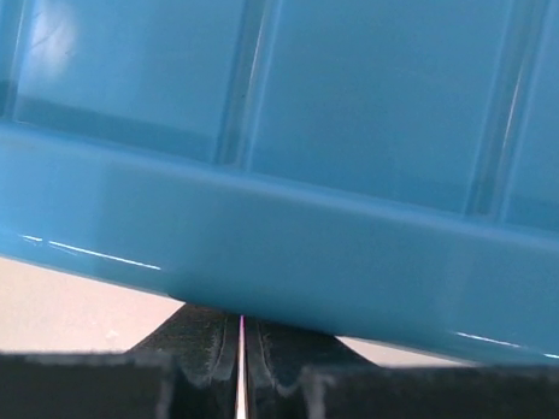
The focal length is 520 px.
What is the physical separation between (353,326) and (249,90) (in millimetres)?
39

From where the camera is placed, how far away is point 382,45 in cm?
8.0

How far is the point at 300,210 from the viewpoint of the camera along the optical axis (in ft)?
0.248

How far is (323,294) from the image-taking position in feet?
0.251

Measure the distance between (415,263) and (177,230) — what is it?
0.036m

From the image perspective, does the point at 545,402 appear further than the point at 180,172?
No

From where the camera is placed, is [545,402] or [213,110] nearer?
[545,402]

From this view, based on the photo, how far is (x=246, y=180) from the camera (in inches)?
3.04

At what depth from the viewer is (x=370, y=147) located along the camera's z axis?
81 mm

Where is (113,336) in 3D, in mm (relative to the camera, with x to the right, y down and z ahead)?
(-78, 60, 240)

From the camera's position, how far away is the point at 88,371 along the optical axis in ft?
0.108

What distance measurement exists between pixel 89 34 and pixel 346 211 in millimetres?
50

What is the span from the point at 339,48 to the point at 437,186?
0.085 feet

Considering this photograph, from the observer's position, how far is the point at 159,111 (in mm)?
83

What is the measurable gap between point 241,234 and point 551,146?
48 mm

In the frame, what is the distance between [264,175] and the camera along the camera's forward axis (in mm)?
83

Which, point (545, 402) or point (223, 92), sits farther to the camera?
point (223, 92)

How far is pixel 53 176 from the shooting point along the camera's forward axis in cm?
8.3

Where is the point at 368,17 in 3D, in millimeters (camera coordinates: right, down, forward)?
(13, -29, 79)

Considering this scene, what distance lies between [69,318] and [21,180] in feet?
0.578

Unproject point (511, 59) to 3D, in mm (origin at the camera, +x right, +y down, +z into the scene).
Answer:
(35, -23, 79)
